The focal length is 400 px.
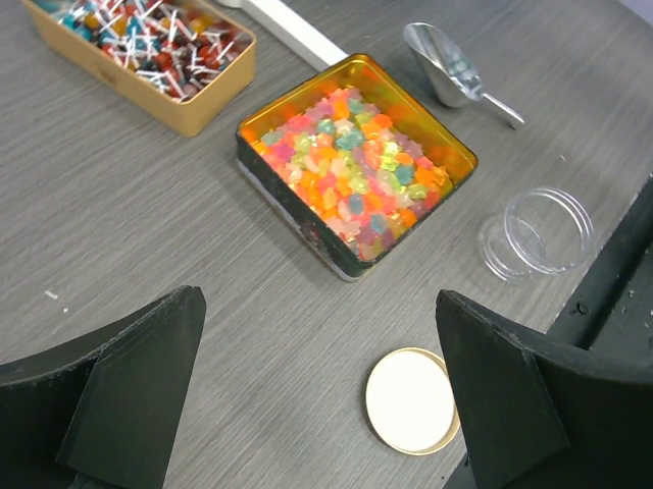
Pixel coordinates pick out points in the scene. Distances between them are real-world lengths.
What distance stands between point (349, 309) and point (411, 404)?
9.7 cm

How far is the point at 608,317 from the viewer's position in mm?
412

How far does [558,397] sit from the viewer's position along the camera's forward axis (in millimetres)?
72

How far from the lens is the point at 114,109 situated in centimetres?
39.0

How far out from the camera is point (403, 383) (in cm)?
34.4

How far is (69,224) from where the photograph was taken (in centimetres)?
34.1

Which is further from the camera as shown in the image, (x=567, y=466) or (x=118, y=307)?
(x=118, y=307)

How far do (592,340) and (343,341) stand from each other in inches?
10.19

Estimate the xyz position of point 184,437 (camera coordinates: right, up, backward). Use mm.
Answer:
(-109, -145, -301)

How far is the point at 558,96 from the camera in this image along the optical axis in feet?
1.704

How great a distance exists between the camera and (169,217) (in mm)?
361

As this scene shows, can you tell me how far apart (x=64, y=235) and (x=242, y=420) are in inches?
8.48

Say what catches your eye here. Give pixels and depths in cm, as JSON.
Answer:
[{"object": "gold tin", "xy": [189, 114], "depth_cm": 36.2}]

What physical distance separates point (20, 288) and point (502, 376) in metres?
0.362

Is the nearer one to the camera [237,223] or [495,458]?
[495,458]

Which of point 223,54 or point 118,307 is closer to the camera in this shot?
point 118,307

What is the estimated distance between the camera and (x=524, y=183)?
0.455 metres

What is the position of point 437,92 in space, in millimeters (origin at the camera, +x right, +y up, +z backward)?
(124, 175, -452)
